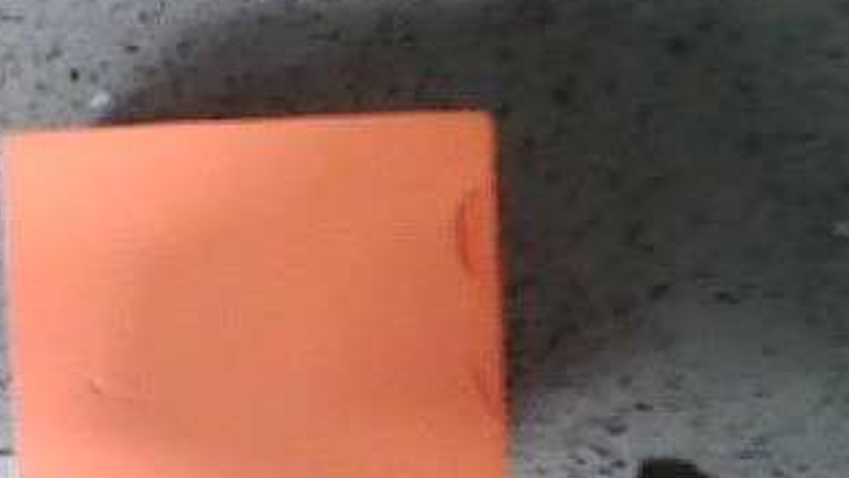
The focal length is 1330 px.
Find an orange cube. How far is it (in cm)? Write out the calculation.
Pixel: (256, 302)
Endpoints: (14, 372), (499, 352)
Size in pixels = √((499 − 14)² + (372 − 352)²) = 485 px
Real size ≈ 5.9 cm
Depth = focal length × real size / size in pixels = 1330 × 5.9 / 485 = 16.2 cm
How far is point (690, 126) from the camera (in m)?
0.219
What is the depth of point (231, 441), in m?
0.164
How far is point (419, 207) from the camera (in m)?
0.162
